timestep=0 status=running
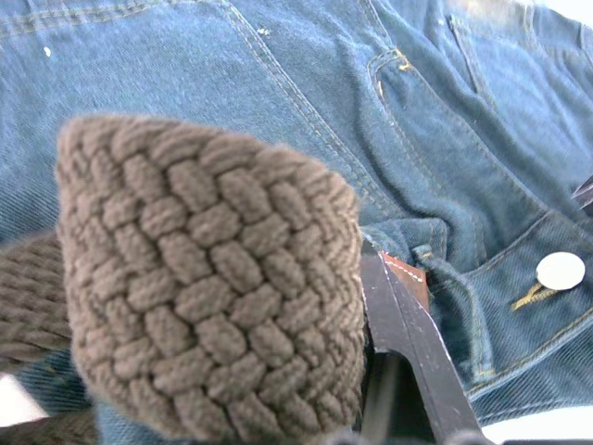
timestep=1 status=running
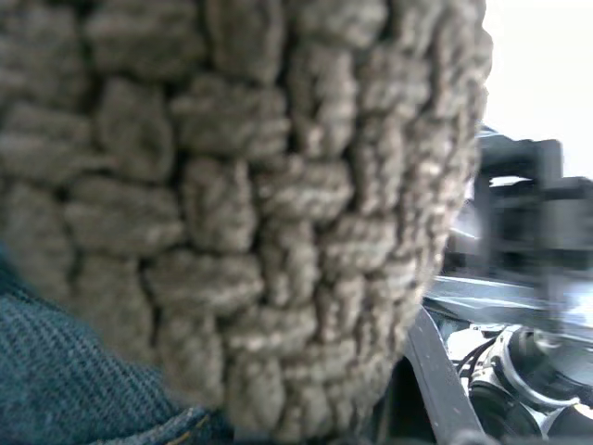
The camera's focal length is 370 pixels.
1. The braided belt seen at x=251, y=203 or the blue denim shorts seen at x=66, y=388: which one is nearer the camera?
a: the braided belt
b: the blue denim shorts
a
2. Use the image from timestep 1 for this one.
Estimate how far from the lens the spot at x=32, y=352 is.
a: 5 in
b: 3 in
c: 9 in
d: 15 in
b
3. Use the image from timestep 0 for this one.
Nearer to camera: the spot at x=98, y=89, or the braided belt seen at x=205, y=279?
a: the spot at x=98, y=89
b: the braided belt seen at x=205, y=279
b
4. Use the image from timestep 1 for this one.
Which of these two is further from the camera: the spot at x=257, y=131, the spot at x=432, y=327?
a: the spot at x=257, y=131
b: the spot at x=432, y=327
b
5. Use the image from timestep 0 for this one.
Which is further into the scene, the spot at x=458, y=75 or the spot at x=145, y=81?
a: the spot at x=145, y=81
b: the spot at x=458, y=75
b
